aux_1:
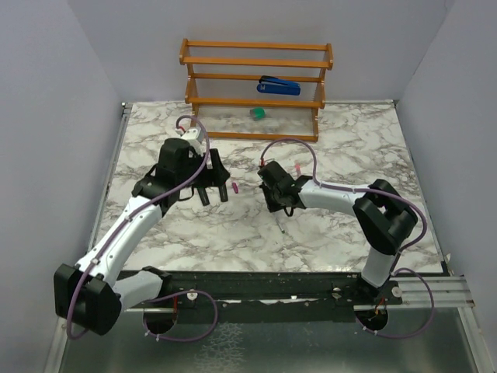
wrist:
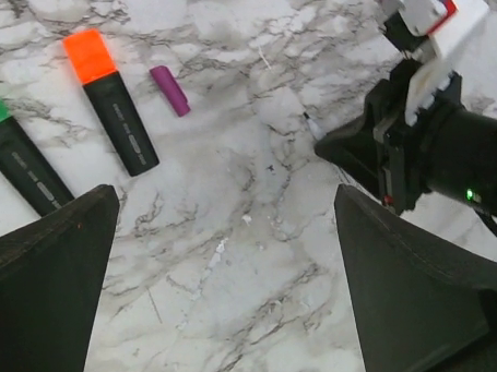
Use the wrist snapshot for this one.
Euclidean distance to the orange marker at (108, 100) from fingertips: 18 centimeters.
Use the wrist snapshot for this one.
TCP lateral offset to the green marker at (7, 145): Left 15 centimeters.
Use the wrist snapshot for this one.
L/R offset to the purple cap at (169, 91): Left 5 centimeters.
